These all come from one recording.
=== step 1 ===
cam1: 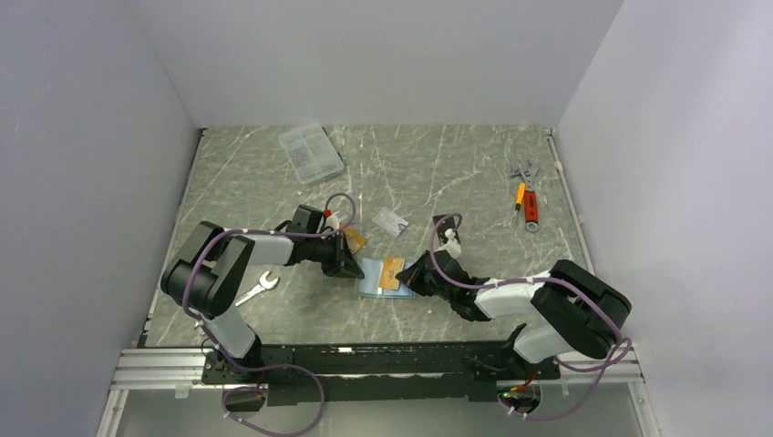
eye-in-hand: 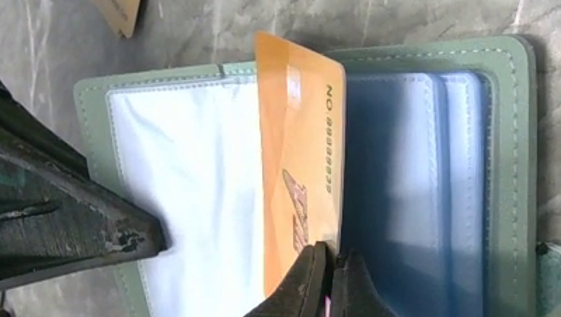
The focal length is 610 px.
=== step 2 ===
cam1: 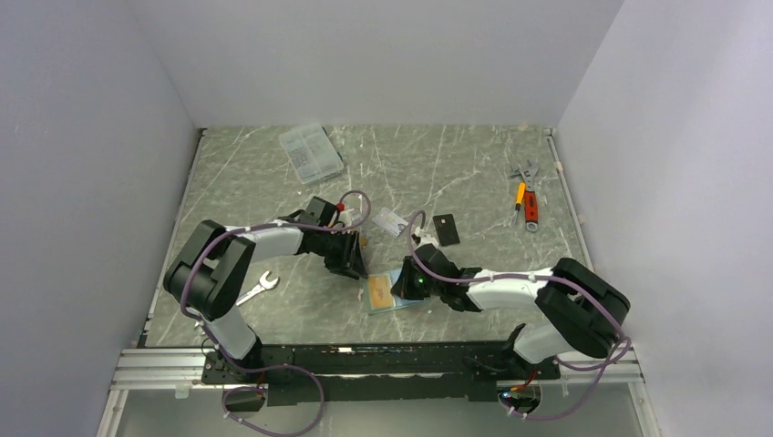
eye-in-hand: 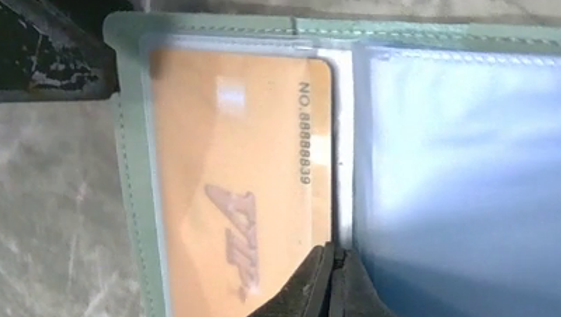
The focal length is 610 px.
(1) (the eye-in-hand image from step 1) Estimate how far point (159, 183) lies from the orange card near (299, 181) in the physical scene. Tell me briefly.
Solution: Straight-line distance, the orange card near (299, 181) to point (159, 183): 0.070 metres.
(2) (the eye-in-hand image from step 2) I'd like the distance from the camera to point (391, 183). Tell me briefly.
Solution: Looking through the camera, point (391, 183) is about 0.134 metres away.
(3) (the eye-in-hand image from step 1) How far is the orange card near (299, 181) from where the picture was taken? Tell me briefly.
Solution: The estimated depth of the orange card near (299, 181) from the camera is 0.153 metres.
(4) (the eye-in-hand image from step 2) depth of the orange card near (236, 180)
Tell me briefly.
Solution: The camera sees the orange card near (236, 180) at a depth of 0.161 metres.
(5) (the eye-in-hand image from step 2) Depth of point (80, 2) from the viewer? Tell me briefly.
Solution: The estimated depth of point (80, 2) from the camera is 0.176 metres.
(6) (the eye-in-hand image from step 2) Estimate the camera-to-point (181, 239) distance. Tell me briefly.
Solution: Point (181, 239) lies at roughly 0.179 metres from the camera.
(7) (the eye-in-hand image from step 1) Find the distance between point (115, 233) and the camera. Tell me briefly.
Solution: The depth of point (115, 233) is 0.212 metres.
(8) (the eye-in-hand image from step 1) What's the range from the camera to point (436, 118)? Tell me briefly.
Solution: Relative to the camera, point (436, 118) sits at a depth of 0.121 metres.
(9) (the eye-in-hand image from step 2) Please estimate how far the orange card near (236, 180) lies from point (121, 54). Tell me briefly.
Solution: A straight line from the orange card near (236, 180) to point (121, 54) would be 0.050 metres long.
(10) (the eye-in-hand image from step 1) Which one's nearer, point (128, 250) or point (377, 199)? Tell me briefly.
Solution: In the depth comparison of point (128, 250) and point (377, 199), the closer one is point (377, 199).
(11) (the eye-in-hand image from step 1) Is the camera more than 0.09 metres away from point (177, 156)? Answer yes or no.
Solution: yes
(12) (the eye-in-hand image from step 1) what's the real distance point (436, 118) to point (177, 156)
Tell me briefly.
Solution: The direct distance between point (436, 118) and point (177, 156) works out to 0.102 metres.
